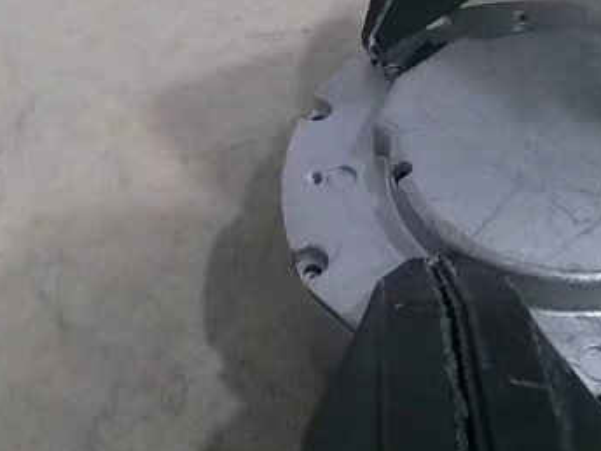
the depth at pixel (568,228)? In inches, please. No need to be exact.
4 inches
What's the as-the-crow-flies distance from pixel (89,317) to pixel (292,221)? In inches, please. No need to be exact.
2 inches
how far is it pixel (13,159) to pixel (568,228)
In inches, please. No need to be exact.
6 inches
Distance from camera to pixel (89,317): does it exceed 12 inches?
no
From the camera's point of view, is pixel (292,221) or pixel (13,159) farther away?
pixel (13,159)
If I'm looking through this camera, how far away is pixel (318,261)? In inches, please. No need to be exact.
4 inches
